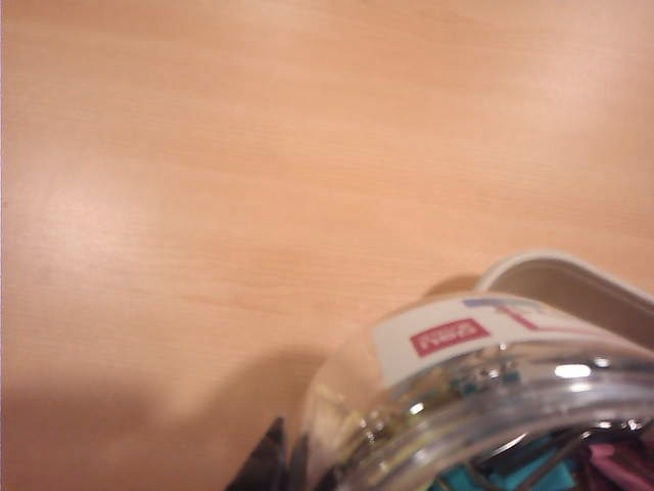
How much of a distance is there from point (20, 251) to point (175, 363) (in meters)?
0.111

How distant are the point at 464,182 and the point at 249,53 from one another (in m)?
0.167

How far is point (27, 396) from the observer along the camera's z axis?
238mm

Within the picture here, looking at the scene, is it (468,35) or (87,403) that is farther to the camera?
(468,35)

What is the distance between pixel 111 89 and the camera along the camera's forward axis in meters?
0.300

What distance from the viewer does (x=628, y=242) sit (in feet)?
0.928

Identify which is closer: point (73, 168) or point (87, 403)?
point (87, 403)

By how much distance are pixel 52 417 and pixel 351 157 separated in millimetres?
217

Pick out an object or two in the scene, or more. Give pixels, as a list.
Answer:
- jar (459, 390)

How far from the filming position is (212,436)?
0.775 feet

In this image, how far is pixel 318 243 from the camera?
0.273 metres

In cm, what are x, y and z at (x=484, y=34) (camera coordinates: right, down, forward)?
(10.6, -15.1, 33.1)

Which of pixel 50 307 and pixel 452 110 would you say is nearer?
pixel 50 307

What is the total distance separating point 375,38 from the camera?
32.4 cm

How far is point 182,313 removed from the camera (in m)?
0.256

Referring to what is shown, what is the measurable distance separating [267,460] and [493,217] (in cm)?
23.6

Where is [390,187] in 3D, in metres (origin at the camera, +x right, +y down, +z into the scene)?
(0.034, -0.037, 0.287)

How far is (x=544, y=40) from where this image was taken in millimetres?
331
